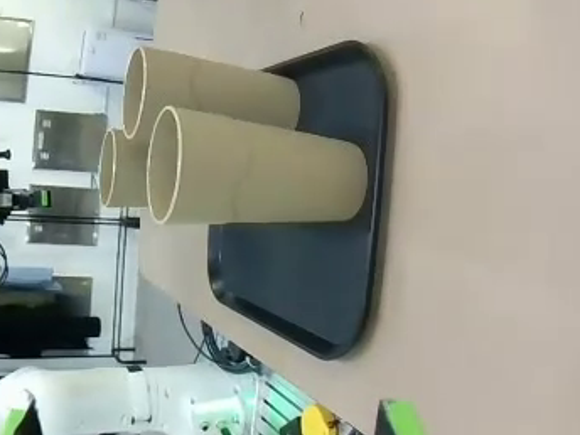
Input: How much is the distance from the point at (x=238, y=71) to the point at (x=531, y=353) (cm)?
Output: 36.1 cm
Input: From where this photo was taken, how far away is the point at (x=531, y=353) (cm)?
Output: 32.8 cm
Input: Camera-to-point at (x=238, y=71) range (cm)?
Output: 55.6 cm
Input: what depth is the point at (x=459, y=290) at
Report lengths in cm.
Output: 38.7 cm
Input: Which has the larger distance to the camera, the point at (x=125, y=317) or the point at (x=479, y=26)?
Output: the point at (x=125, y=317)
